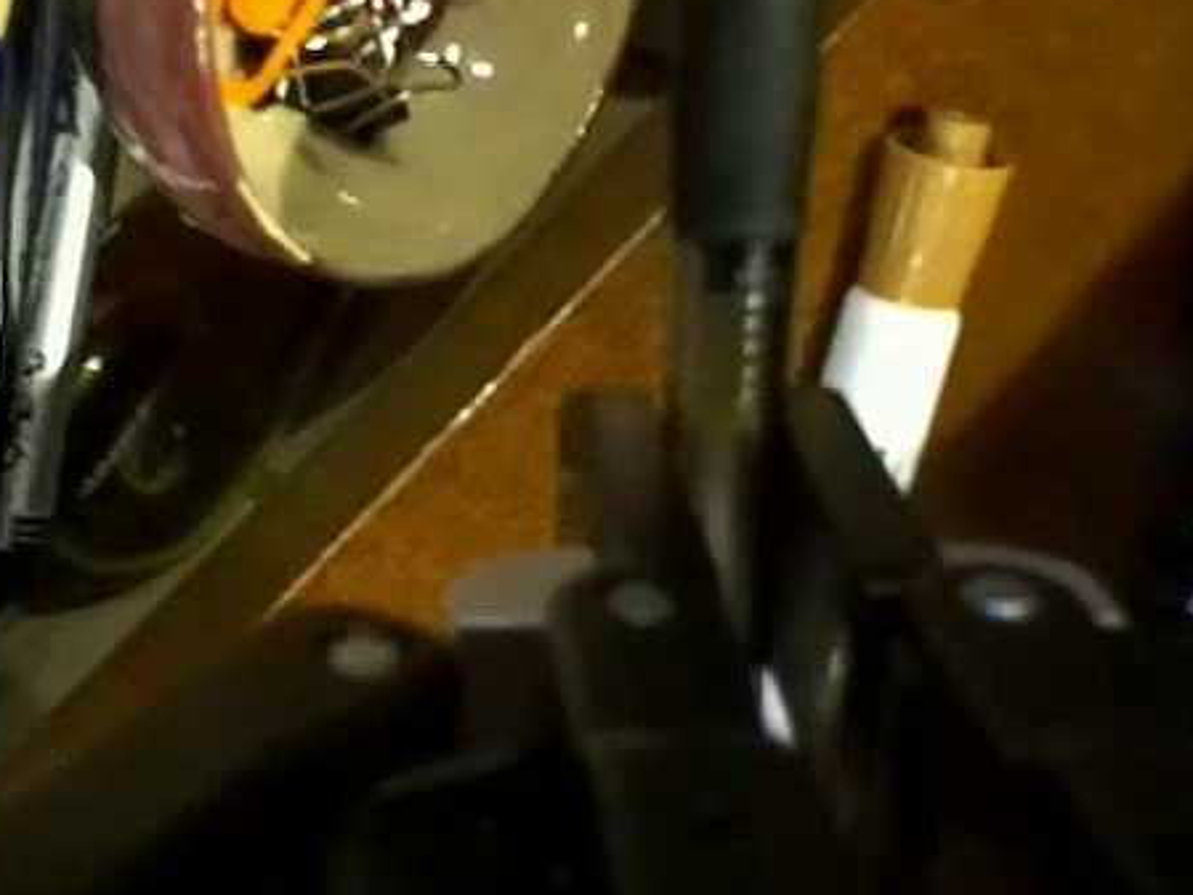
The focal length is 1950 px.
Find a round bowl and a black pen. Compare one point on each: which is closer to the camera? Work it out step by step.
Round bowl: pixel (378, 213), depth ≈ 33.2 cm
Black pen: pixel (742, 112), depth ≈ 15.2 cm
Compare the depths: 15.2 < 33.2
Closer: black pen
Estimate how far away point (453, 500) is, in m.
0.256
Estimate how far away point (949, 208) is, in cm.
27.0
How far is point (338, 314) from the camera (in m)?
0.378
